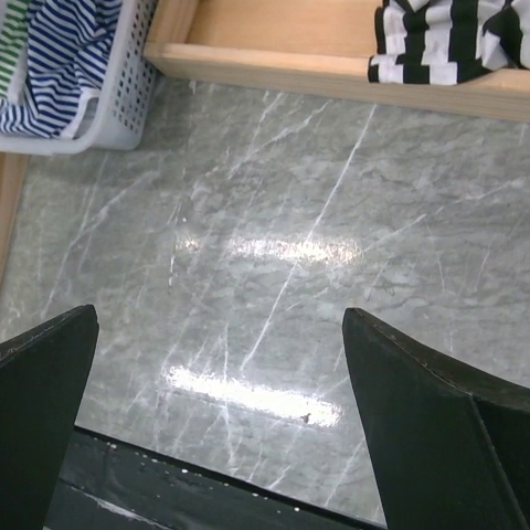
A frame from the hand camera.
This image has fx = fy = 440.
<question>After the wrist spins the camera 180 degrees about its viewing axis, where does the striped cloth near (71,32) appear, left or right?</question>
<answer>right</answer>
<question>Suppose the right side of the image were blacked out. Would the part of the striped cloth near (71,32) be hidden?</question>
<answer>no</answer>
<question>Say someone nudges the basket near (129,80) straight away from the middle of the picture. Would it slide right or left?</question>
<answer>left</answer>
